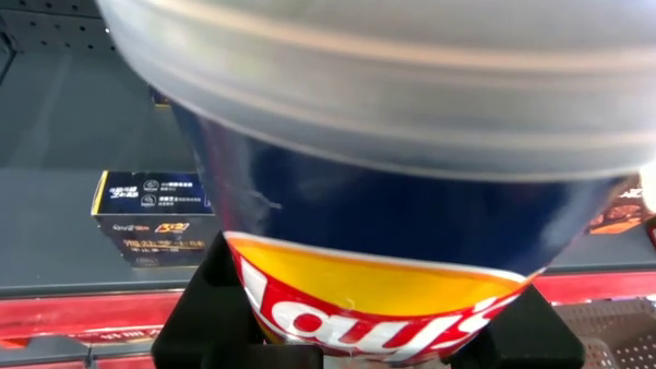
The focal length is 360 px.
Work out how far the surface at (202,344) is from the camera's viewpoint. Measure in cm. about 7.1 centimeters
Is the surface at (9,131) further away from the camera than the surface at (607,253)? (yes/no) no
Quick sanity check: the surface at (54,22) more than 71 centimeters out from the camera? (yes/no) no
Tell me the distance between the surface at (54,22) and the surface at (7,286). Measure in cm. about 25.2 centimeters
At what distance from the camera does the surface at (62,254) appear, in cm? about 30.3 centimeters
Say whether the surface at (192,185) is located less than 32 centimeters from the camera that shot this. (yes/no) yes
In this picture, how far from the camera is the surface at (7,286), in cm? about 28.3 centimeters
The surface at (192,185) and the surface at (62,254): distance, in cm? about 15.4 centimeters
